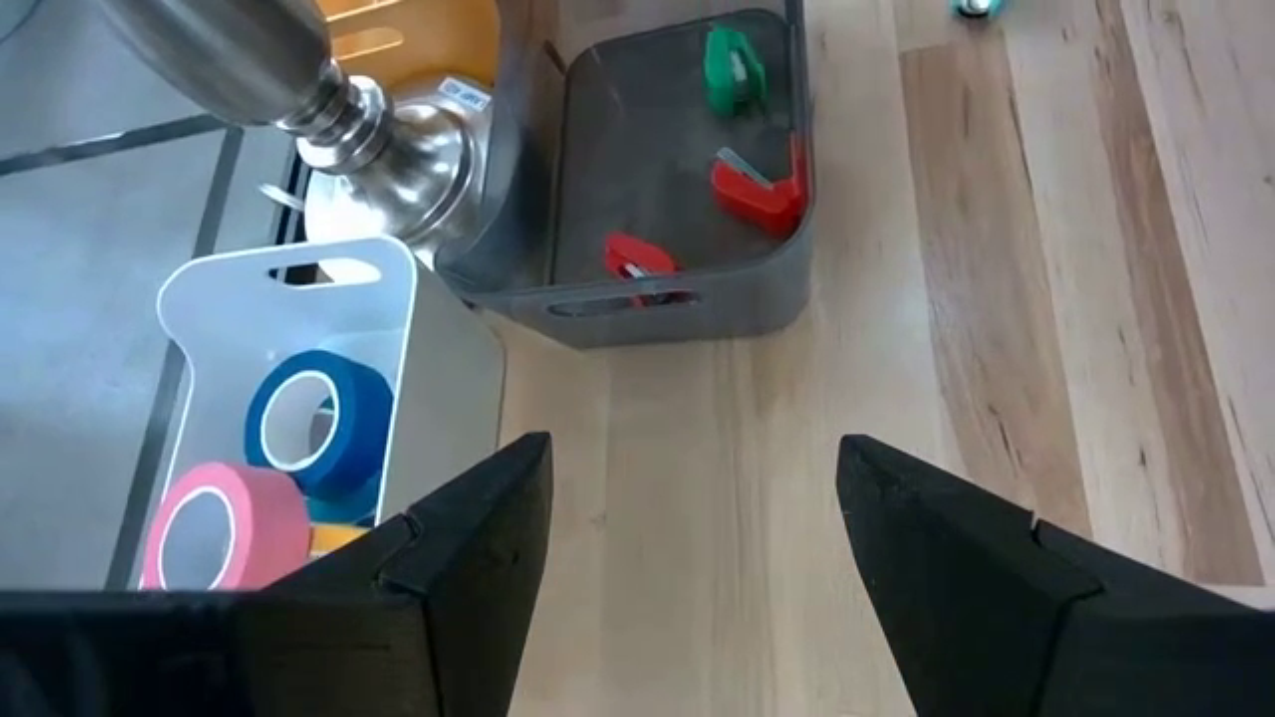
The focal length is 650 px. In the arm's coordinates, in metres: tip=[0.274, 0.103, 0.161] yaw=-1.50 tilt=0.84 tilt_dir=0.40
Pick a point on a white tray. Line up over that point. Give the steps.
White tray: at (301, 321)
Spot straight below the gripper: (812, 577)
Offset right in the image ≈ -0.229 m
Offset up in the image ≈ 0.125 m
Image right, in the arm's axes = (cos(yaw), sin(yaw)) = (cos(-1.50), sin(-1.50)) = (0.071, -0.997)
Image up, in the arm's axes = (-sin(yaw), cos(yaw)) = (0.997, 0.071)
Move = offset right × image right + offset up × image up = -0.229 × (0.071, -0.997) + 0.125 × (0.997, 0.071) = (0.108, 0.237) m
Goal = tip + move = (0.274, 0.103) + (0.108, 0.237) = (0.382, 0.340) m
Distance to move = √(0.108² + 0.237²) = 0.260 m
Lined up to begin with (within 0.02 m)? 0.260 ≥ 0.02, so no
